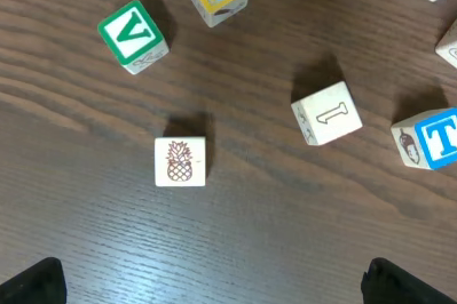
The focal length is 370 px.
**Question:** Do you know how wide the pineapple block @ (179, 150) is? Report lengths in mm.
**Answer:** 30 mm

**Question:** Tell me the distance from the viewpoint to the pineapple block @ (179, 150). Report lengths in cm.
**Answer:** 22.3 cm

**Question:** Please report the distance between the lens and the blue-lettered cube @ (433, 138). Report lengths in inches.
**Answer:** 8.8 in

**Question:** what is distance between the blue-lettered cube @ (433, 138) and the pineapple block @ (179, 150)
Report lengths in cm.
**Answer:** 15.3 cm

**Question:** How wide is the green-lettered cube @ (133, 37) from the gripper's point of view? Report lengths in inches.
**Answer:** 1.2 in

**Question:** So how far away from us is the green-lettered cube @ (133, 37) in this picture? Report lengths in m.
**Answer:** 0.220 m

